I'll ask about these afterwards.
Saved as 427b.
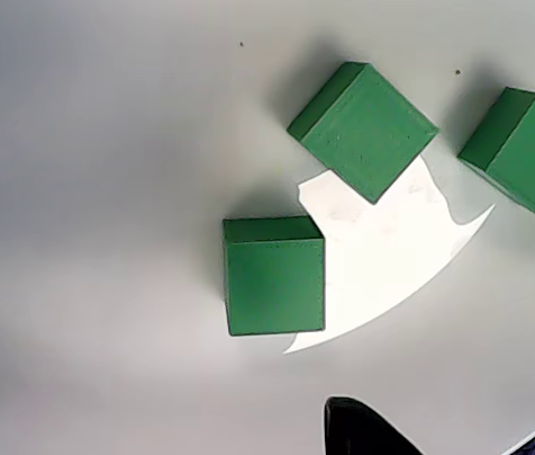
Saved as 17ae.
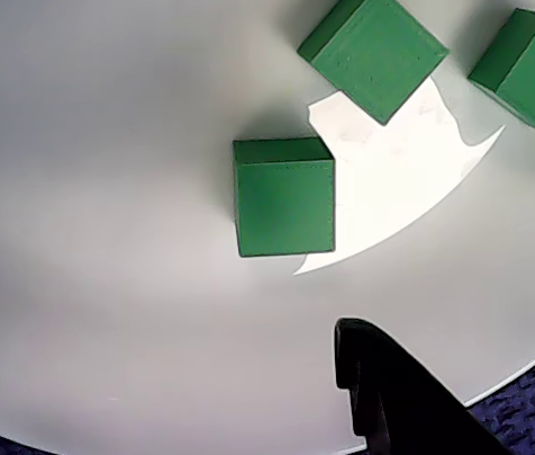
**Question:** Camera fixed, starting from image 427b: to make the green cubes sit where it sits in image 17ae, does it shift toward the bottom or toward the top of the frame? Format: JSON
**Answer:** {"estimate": "toward the top"}

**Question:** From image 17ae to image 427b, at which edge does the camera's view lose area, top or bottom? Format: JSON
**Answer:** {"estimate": "bottom"}

